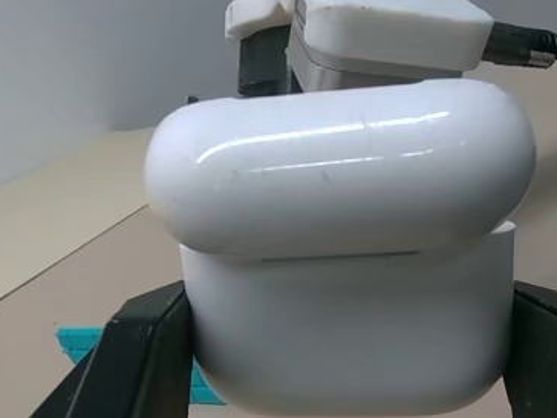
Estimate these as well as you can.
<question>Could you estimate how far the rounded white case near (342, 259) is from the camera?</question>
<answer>approx. 82 mm</answer>
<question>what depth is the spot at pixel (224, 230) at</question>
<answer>approx. 77 mm</answer>
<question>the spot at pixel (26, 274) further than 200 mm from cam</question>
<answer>yep</answer>
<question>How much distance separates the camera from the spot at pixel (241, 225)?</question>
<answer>approx. 76 mm</answer>
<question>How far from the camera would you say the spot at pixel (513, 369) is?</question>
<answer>approx. 89 mm</answer>
